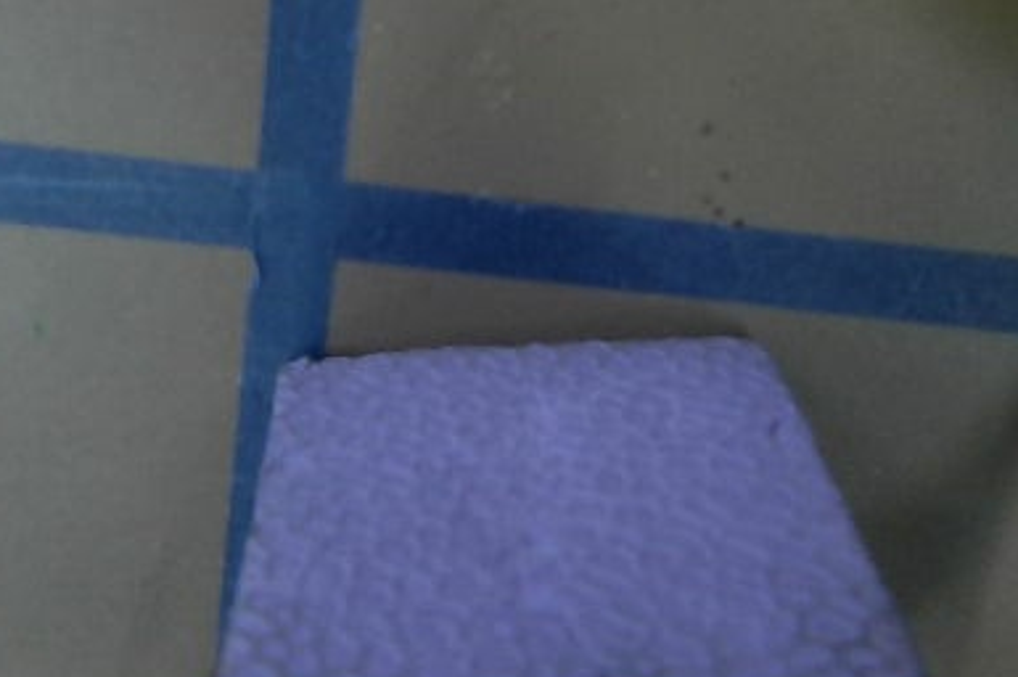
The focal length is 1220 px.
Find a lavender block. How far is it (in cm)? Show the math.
Position in the image: (564, 593)
Edge pixels: (239, 588), (881, 588)
Span in pixels = 881 - 239 = 642 px
Real span ≈ 6.2 cm
Distance = focal length · real span / span in pixels = 1220 · 6.2 / 642 = 11.8 cm
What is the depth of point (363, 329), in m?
0.156
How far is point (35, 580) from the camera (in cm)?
17.0
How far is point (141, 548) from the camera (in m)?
0.168
